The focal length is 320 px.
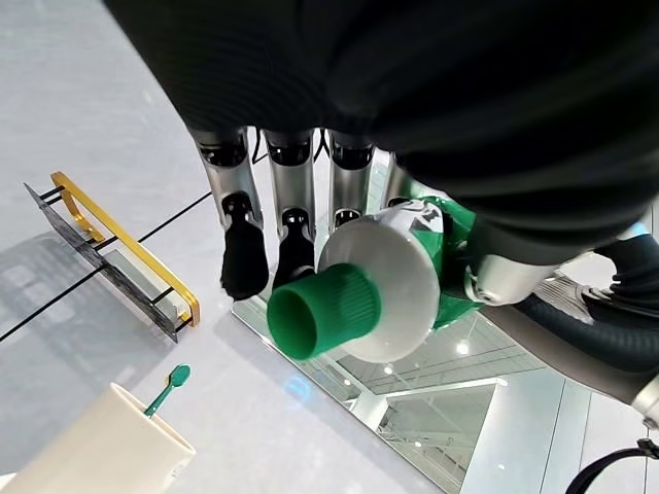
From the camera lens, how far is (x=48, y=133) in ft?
1.966

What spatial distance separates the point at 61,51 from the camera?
0.679 m

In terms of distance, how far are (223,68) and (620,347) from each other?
0.717 ft

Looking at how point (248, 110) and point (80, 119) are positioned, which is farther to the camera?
point (80, 119)

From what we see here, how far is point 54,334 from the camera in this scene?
1.543 feet

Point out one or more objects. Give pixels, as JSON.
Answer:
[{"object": "green cap", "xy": [320, 313]}]

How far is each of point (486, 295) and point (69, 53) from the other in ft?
3.220

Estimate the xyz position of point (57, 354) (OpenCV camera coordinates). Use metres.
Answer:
(-0.406, 0.129, 0.461)

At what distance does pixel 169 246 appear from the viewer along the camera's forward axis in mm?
598

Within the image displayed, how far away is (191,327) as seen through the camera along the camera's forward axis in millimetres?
547

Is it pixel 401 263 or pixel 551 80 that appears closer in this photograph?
pixel 551 80

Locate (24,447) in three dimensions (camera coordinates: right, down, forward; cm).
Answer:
(-40.3, 23.4, 40.2)

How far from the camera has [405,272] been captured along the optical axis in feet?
0.318

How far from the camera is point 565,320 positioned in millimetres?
184

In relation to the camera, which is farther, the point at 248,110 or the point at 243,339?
the point at 243,339

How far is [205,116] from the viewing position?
65 mm

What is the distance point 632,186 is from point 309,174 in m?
0.095

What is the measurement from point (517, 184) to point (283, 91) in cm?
4.2
